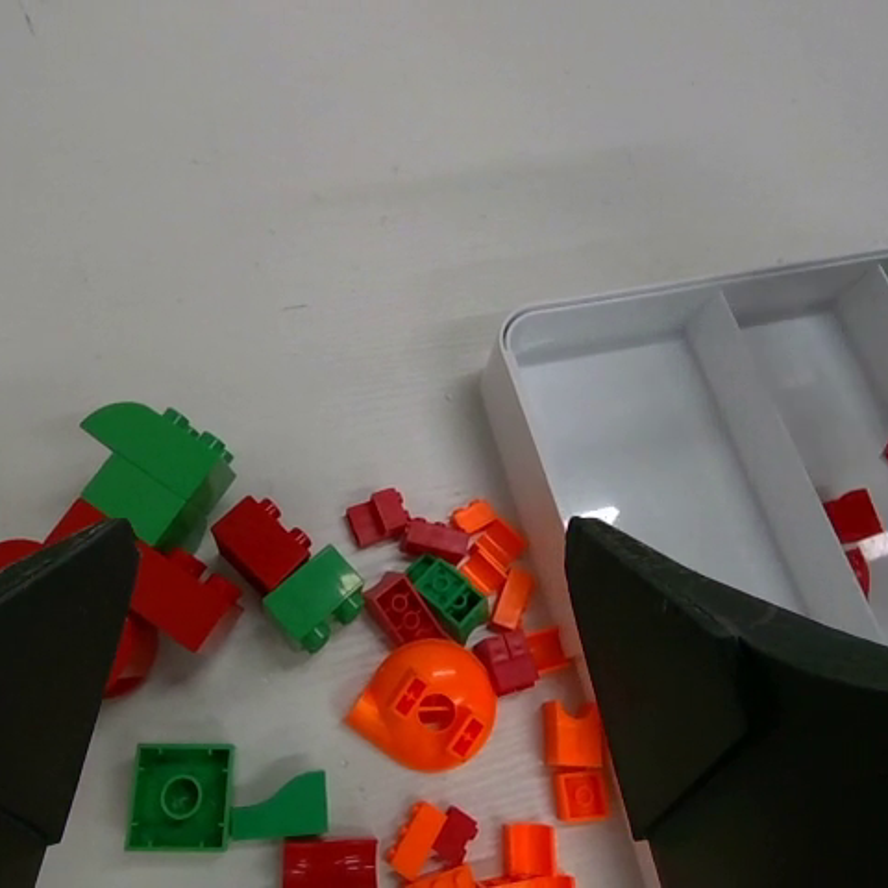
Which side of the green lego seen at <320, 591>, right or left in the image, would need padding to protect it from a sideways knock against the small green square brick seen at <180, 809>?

Left

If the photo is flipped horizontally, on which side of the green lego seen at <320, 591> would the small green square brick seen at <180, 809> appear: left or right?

Right

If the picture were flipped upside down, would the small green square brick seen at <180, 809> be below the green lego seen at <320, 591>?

No

